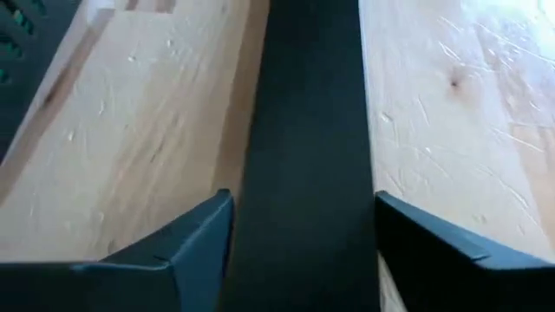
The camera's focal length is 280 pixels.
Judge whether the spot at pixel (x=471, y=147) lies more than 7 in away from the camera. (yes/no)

No.

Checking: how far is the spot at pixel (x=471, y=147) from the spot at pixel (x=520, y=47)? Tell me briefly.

Estimated: 2.8 in.

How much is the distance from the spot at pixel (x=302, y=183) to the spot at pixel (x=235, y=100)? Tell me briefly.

Around 2.2 in, point to point.

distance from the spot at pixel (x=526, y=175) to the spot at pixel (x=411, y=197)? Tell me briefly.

Around 2.0 in, point to point.

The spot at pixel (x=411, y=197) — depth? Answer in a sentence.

The camera is 4.4 in from the spot at pixel (x=411, y=197).

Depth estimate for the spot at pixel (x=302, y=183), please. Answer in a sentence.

The depth is 4.0 in.

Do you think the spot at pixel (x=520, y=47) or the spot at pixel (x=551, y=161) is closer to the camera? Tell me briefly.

The spot at pixel (x=551, y=161), by the look of it.

